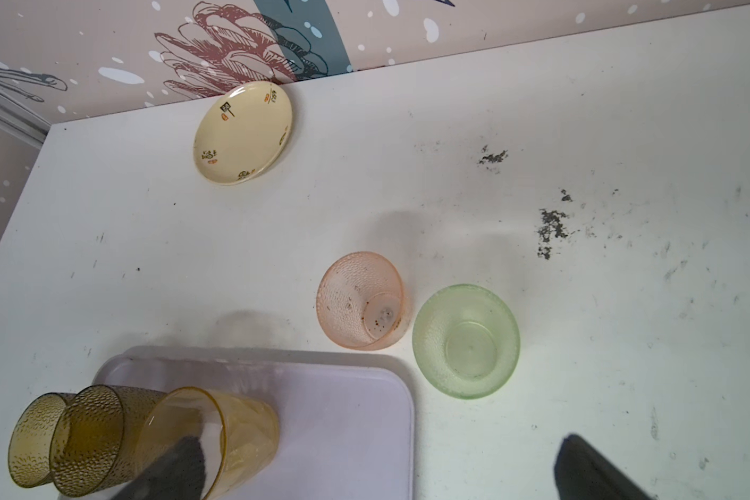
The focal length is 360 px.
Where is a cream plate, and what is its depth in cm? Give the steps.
Pixel: (242, 134)
Edge pixels: (208, 178), (280, 86)
Size in pixels = √((280 - 208)² + (178 - 86)²) = 117 px
Actual size ≈ 15.0 cm
Depth = focal length · actual size / size in pixels = 360 · 15.0 / 117 = 46.2 cm
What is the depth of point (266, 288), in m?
0.41
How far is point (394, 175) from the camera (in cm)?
40.3
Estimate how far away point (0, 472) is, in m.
0.43
